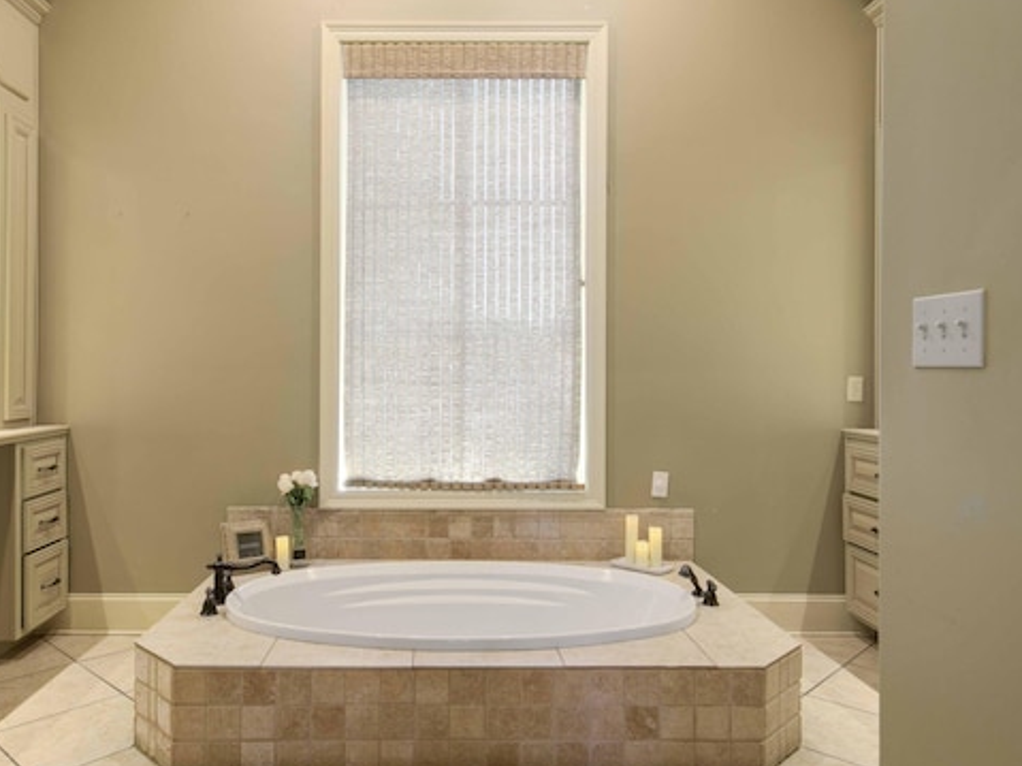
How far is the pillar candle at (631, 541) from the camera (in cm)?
296.1
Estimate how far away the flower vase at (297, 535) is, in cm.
294.7
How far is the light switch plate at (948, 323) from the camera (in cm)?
112.8
